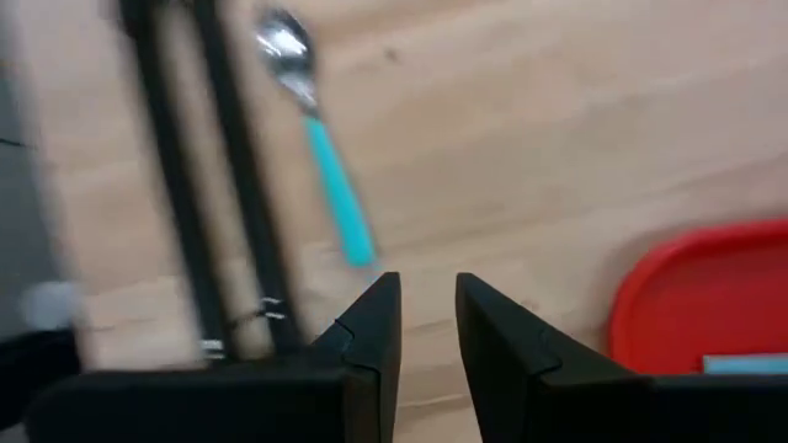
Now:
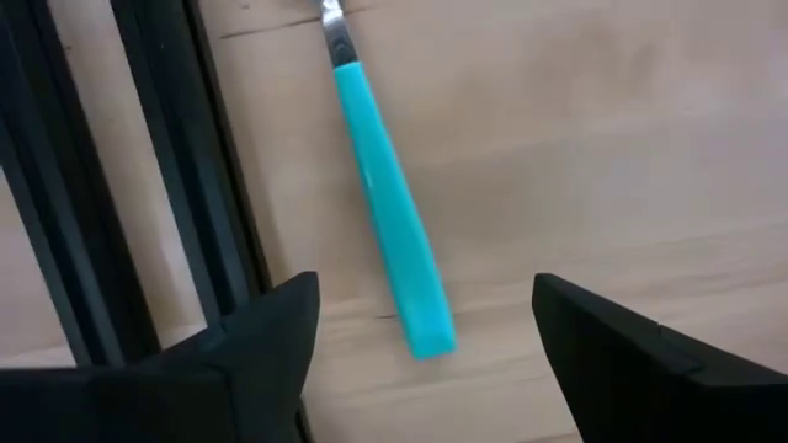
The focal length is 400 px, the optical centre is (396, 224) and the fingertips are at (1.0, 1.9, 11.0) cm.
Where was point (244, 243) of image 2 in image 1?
[267, 228]
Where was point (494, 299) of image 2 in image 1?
[398, 237]
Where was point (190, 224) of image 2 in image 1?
[241, 215]
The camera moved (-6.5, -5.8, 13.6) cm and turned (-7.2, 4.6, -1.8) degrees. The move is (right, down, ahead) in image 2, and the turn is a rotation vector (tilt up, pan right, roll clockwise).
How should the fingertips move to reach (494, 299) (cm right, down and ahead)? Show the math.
Same point in image 1: (398, 237)
Lens distortion: small
Without the rotation = (398, 237) rotated by (7.2, -4.6, 1.8) degrees = (366, 186)
Shift in x = 366 - 494 = -128 px
Pixels from centre = 366 - 396 = -30 px
Depth = (focal length * move right - pixels from centre * move ahead) / shift = (400 * (-6.5) - (-30) * 13.6) / (-128) = (-2600 - (-408)) / (-128) = -2192 / (-128) = 17.1 cm
Right of the camera = (x - centre x) * depth / focal length = (494 - 396) * 17.1 / 400 = 4.2 cm
Down from the camera = (y - centre y) * depth / focal length = (299 - 224) * 17.1 / 400 = 3.2 cm
From the fingertips = (right, down, depth) - fingertips = (4.2, 3.2, 17.1) - (1.0, 1.9, 11.0) = (3.2, 1.3, 6.1) cm
Would the fingertips close on that exact spot? no
